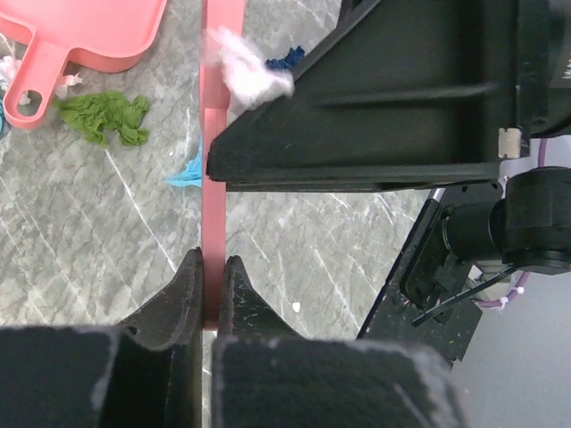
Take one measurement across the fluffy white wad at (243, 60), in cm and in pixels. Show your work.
Actual size ≈ 2.2 cm
Opposite edges: (223, 26), (267, 100)
Size in pixels = √((267 − 223)² + (100 − 26)²) = 86 px
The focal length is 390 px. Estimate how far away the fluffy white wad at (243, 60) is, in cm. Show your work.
Depth = focal length × actual size / size in pixels = 390 × 2.2 / 86 = 10.0 cm
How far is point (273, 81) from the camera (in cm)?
10.1
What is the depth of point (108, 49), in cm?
33.2
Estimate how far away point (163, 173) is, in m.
0.336
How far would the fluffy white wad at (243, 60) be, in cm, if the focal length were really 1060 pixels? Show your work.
Depth = focal length × actual size / size in pixels = 1060 × 2.2 / 86 = 27.1 cm
